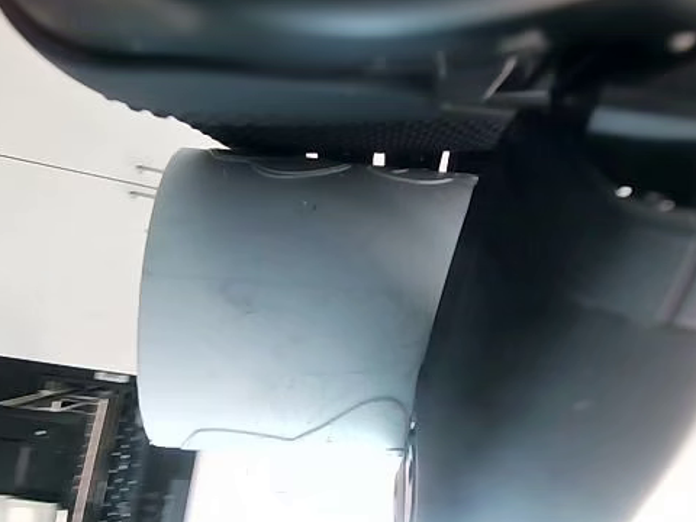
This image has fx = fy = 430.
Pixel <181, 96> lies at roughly 0.06 meters from the camera.
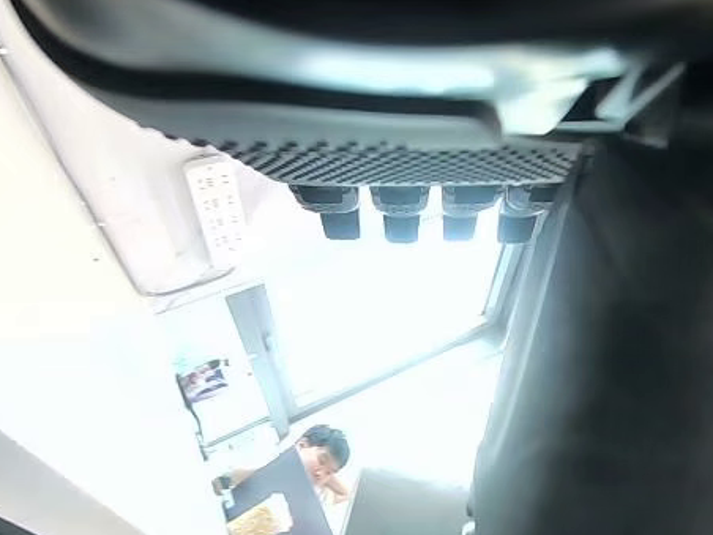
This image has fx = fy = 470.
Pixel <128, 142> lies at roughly 0.76 meters from the camera.
